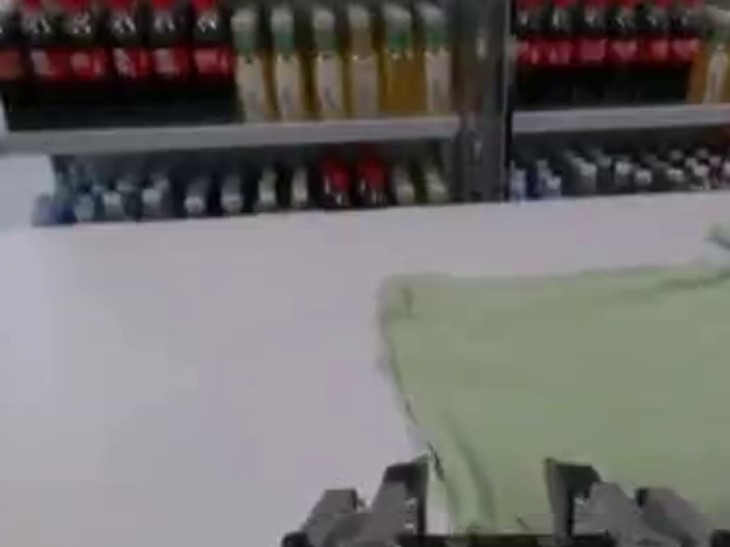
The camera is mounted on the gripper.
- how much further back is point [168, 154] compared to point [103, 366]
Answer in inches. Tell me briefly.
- The depth of point [168, 154] exceeds that of point [103, 366] by 43.5 inches.
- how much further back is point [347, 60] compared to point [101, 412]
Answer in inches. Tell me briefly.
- The depth of point [347, 60] exceeds that of point [101, 412] by 35.8 inches.
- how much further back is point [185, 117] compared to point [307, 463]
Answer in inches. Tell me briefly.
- The depth of point [185, 117] exceeds that of point [307, 463] by 38.1 inches.
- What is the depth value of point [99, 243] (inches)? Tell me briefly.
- In camera coordinates, point [99, 243] has a depth of 25.0 inches.
